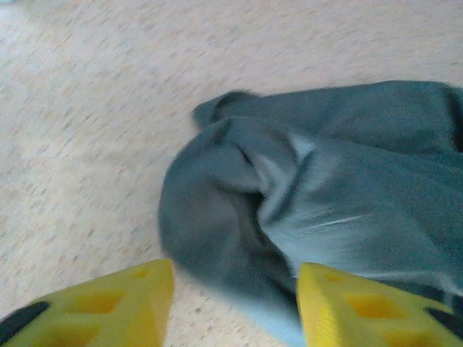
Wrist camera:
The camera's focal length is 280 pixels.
L/R offset from the fingertips to the grey cloth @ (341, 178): 0.070 metres to the right
